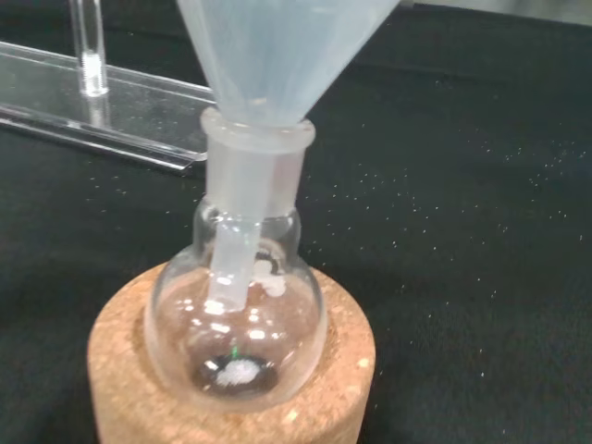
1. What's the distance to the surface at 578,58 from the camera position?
Roughly 0.59 m.
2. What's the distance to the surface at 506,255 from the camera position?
Roughly 0.26 m.
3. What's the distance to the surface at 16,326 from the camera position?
Roughly 0.20 m.
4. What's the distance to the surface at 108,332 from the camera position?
Roughly 0.16 m.
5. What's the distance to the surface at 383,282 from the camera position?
Roughly 0.24 m.
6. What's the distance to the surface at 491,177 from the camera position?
Roughly 0.33 m.
